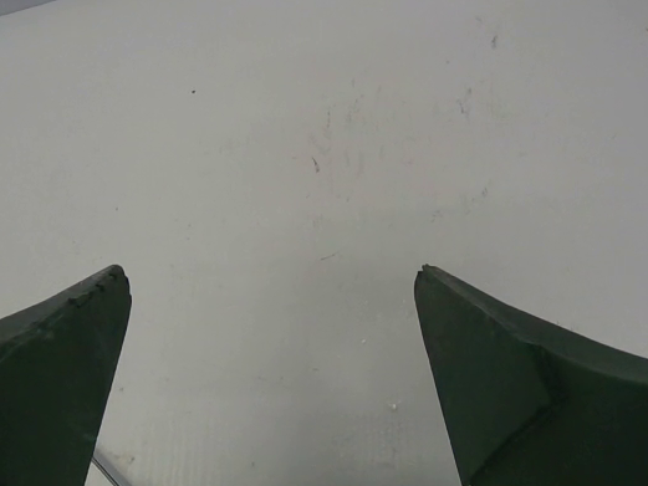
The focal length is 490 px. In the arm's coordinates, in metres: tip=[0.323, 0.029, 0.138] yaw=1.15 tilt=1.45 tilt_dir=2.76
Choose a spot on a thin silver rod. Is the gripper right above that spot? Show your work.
Thin silver rod: at (111, 474)
Spot straight below the gripper: (346, 374)
Error right in the picture ≈ -0.131 m
Error up in the picture ≈ -0.043 m
Picture right, in the arm's axes = (cos(yaw), sin(yaw)) = (cos(1.15), sin(1.15)) = (0.408, 0.913)
Picture up, in the arm's axes = (-sin(yaw), cos(yaw)) = (-0.913, 0.408)
Move = error right × picture right + error up × picture up = -0.131 × (0.408, 0.913) + (-0.043) × (-0.913, 0.408) = (-0.014, -0.137) m
Target = tip + move = (0.323, 0.029) + (-0.014, -0.137) = (0.309, -0.108) m
Length of the move = √((-0.014)² + (-0.137)²) = 0.138 m
Lined up (within 0.02 m)? 0.138 ≥ 0.02, so no
